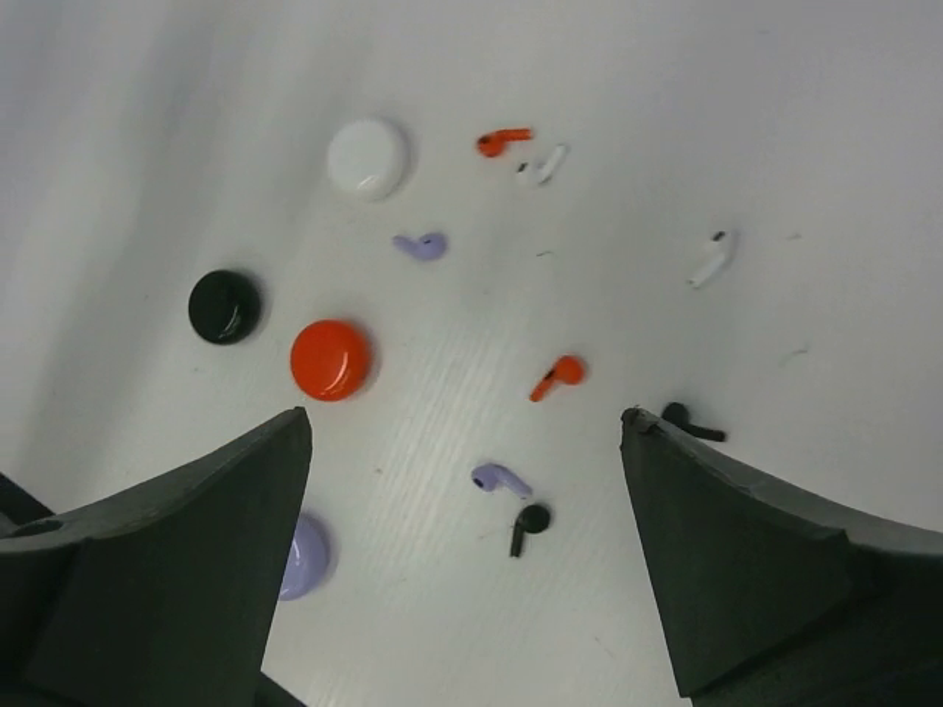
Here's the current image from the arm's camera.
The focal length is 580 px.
From the jaws, how far left or right is the white earbud at [532, 173]?
(a) 1.4 in to the left (b) 1.4 in to the right
(b) 1.4 in to the right
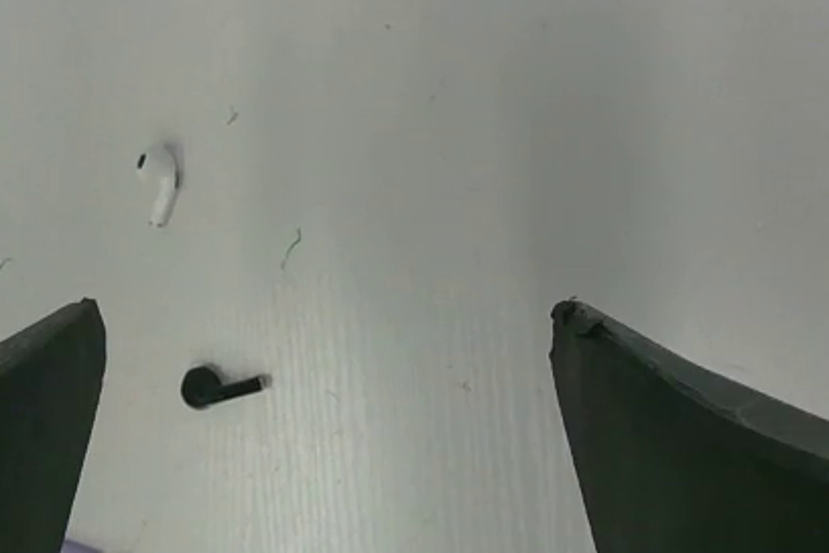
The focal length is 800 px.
From the jaws, how far left or right is the white earbud at [157, 165]?
(a) 2.8 in to the left (b) 2.8 in to the right
(a) 2.8 in to the left
